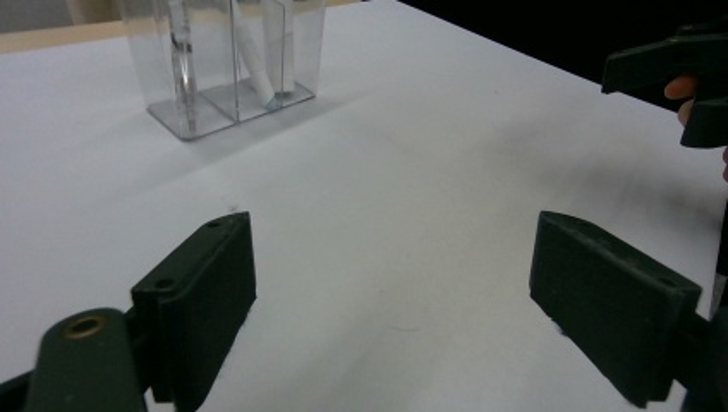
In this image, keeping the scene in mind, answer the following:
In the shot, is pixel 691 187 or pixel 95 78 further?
pixel 691 187

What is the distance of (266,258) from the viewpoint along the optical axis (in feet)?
0.65

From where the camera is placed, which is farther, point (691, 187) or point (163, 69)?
point (691, 187)

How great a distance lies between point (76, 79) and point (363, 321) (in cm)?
29.8

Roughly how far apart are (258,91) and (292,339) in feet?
0.62

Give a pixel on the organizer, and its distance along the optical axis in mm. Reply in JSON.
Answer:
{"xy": [224, 71], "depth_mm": 246}

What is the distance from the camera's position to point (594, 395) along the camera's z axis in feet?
0.56

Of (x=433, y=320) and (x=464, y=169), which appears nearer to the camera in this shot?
(x=433, y=320)

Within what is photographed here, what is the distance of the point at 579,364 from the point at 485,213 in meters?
0.10

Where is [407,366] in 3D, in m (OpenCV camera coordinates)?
(0.020, 0.072, 0.167)

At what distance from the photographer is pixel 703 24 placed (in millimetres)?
239

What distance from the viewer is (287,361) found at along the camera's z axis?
0.524ft

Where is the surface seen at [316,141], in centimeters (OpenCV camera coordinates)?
(-3.6, -4.9, 28.4)

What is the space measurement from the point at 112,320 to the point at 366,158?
0.23 meters

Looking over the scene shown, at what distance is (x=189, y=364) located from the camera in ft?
0.22

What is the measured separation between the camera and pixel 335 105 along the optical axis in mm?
329

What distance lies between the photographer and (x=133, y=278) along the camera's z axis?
0.18m

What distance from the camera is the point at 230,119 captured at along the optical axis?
0.901 ft
